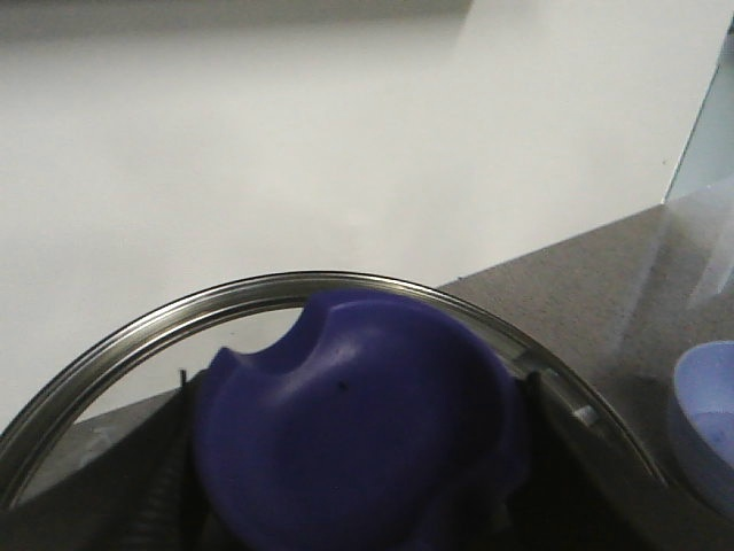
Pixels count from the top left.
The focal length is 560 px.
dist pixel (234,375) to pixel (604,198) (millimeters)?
That's roughly 646 millimeters.

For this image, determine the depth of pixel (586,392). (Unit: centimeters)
The depth is 16.9 centimeters.

